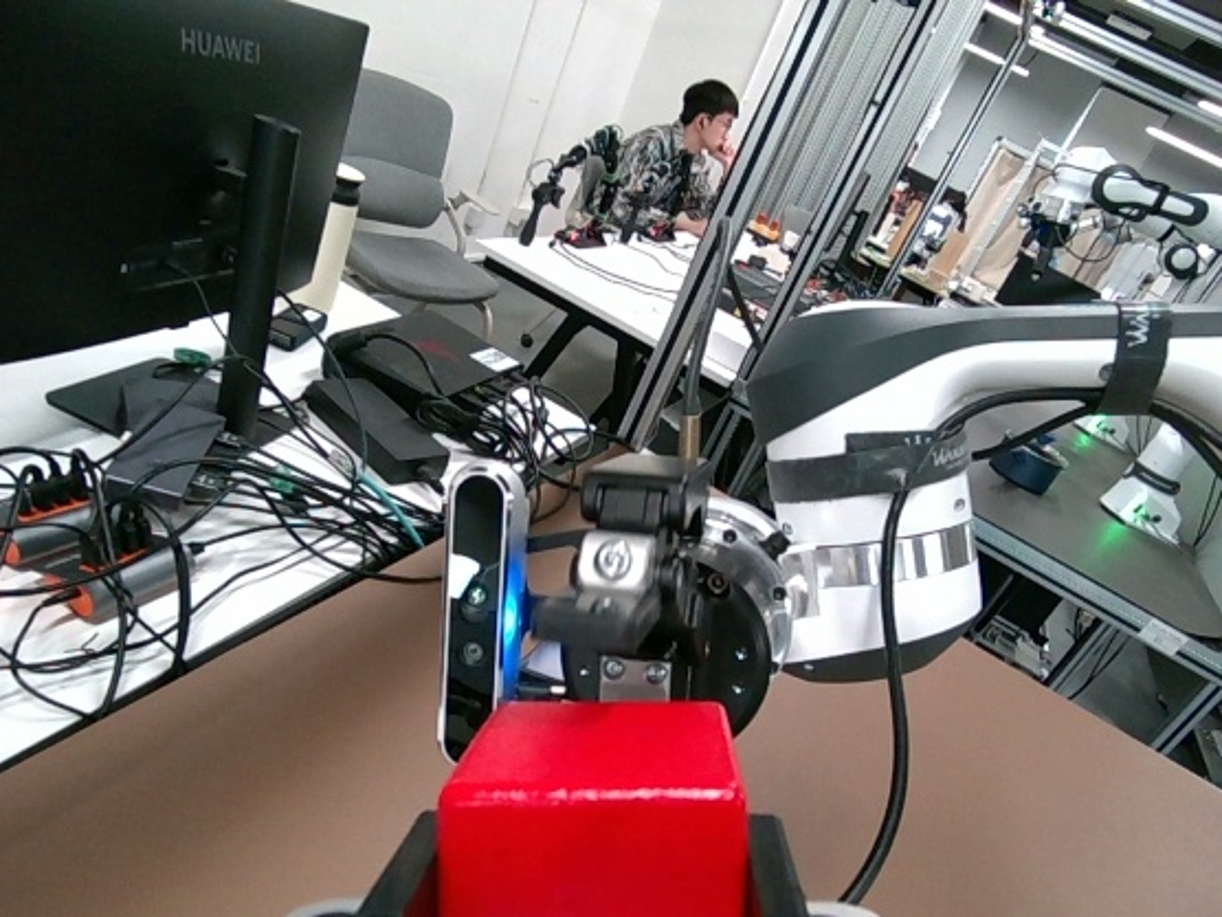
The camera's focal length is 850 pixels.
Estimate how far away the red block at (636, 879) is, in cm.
13.3
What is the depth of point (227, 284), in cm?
95.9
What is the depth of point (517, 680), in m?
0.24
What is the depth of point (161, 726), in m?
0.61
